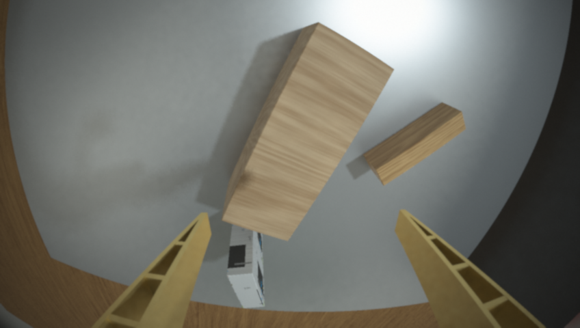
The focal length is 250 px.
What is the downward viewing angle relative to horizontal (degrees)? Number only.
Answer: 62
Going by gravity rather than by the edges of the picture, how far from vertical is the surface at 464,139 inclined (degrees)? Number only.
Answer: 90
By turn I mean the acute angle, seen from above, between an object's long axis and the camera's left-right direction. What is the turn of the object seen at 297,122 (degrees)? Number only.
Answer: 63
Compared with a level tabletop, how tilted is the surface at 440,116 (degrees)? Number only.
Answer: 90
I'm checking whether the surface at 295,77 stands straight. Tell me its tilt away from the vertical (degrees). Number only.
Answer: 90
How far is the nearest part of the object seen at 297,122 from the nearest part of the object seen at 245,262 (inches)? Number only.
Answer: 0.6
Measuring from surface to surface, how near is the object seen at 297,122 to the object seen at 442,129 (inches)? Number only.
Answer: 2.8
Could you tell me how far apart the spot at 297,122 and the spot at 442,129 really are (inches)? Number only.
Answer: 8.2
